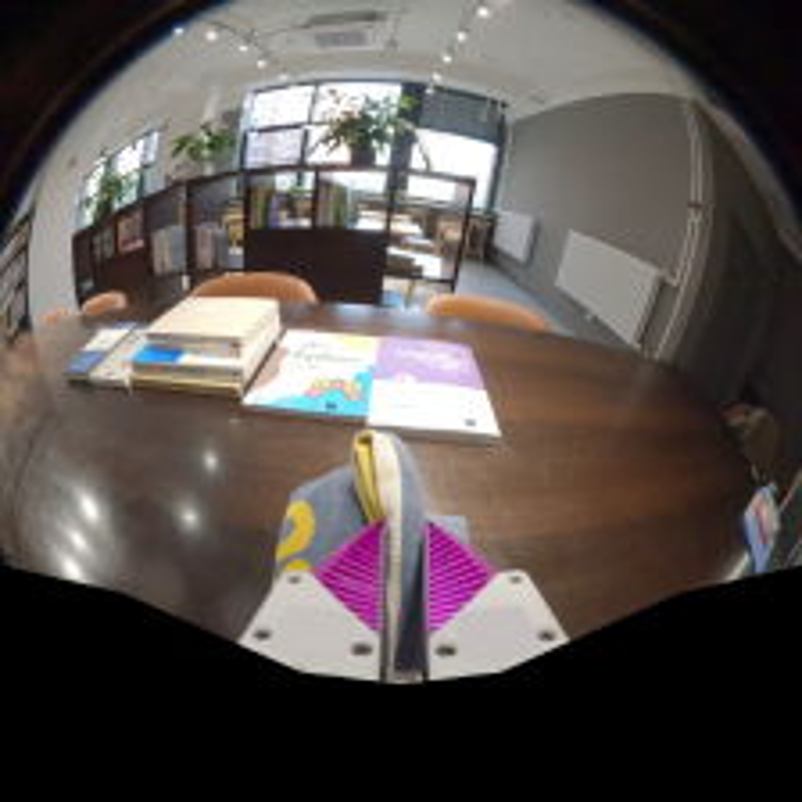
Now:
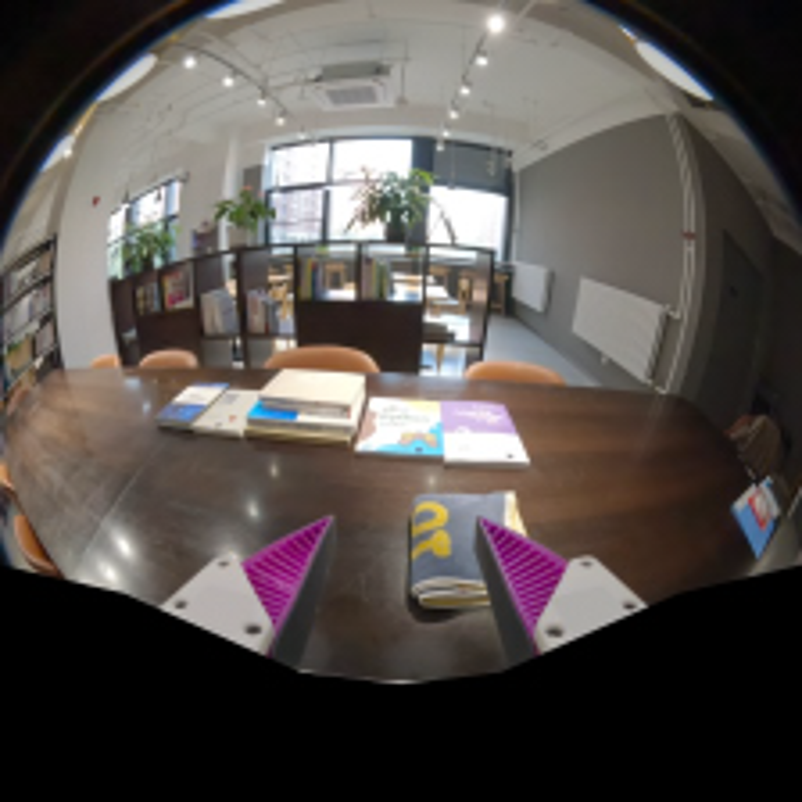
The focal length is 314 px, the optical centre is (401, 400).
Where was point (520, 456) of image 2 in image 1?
[486, 424]
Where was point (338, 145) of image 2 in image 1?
[323, 87]
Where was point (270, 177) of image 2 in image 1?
[249, 119]
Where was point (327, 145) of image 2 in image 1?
[312, 88]
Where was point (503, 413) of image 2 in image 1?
[466, 359]
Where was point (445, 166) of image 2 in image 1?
[434, 111]
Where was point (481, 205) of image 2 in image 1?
[468, 151]
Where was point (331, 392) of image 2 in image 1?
[225, 322]
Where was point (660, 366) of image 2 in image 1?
[651, 332]
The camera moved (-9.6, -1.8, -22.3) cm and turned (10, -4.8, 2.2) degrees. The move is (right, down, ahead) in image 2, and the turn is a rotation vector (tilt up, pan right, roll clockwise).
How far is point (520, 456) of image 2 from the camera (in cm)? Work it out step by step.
Match in image 1: (486, 424)
Lens distortion: too large to triangulate
Estimated depth ≈ 64.1 cm
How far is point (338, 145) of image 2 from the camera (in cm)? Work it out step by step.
Match in image 1: (323, 87)
Lens distortion: too large to triangulate
Estimated depth ≈ 446.0 cm
